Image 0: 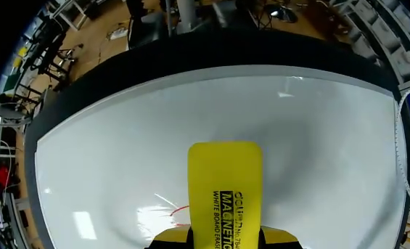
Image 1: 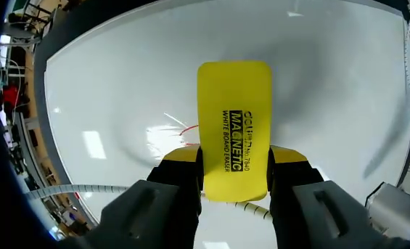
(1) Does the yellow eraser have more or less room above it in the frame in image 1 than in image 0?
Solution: less
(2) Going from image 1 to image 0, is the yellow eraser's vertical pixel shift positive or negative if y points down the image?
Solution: positive
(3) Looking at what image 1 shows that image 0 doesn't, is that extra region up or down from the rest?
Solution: down
